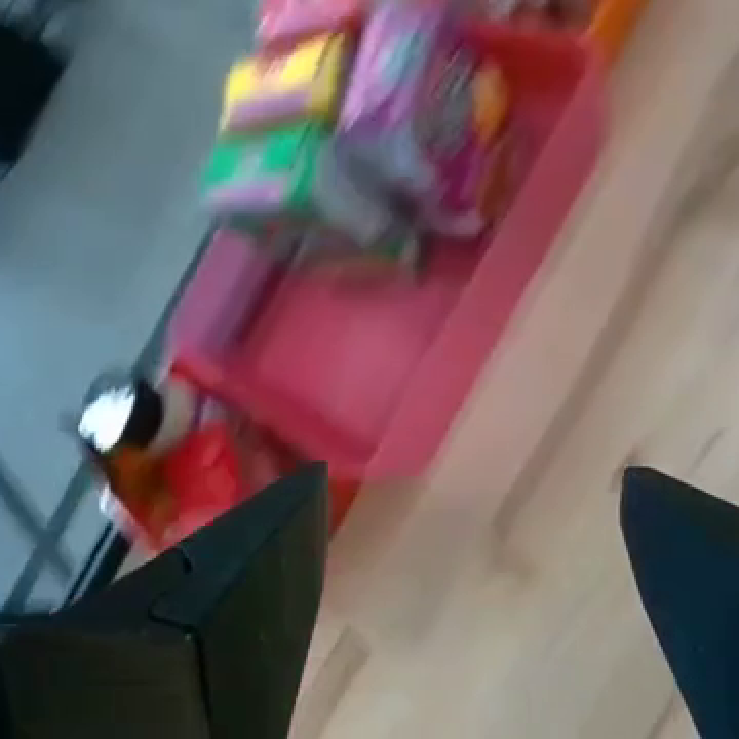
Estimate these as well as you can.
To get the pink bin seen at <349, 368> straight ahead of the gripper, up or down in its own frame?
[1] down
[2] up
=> 1
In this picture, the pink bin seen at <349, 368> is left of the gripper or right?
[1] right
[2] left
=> 2
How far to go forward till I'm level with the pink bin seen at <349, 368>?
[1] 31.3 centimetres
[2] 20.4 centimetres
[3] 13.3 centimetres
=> 1
